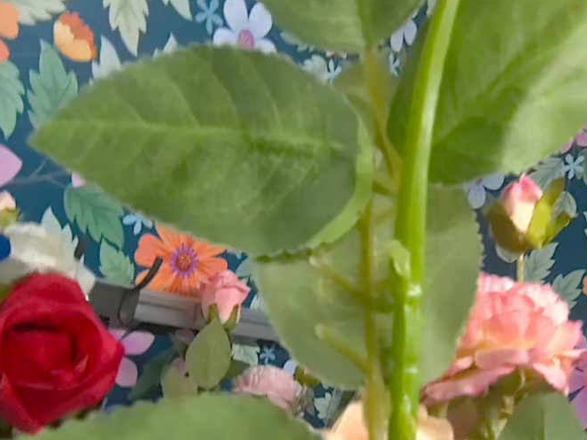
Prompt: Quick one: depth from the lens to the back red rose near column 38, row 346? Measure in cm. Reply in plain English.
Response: The camera sees the back red rose near column 38, row 346 at a depth of 25.7 centimetres.

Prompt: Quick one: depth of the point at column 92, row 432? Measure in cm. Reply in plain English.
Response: The camera sees the point at column 92, row 432 at a depth of 8.1 centimetres.

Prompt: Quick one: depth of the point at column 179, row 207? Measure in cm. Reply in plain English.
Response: The camera sees the point at column 179, row 207 at a depth of 8.8 centimetres.

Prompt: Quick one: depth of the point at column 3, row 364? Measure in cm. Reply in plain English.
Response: The camera sees the point at column 3, row 364 at a depth of 24.8 centimetres.

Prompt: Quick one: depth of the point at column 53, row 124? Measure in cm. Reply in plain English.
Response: The camera sees the point at column 53, row 124 at a depth of 8.9 centimetres.

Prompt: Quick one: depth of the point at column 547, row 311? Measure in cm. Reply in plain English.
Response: The camera sees the point at column 547, row 311 at a depth of 19.7 centimetres.

